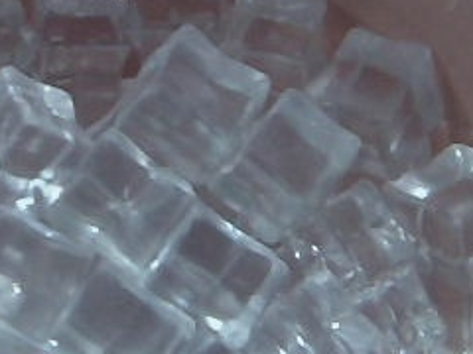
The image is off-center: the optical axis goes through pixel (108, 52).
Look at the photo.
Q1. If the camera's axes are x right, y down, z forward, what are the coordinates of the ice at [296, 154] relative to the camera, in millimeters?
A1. (41, 22, 199)

